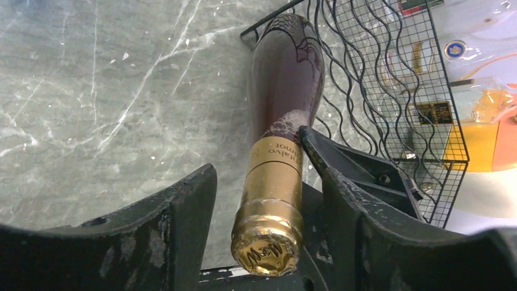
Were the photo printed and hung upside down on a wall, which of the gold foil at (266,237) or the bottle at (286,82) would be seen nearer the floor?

The bottle.

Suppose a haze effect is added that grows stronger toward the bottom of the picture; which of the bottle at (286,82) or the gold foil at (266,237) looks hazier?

The gold foil.

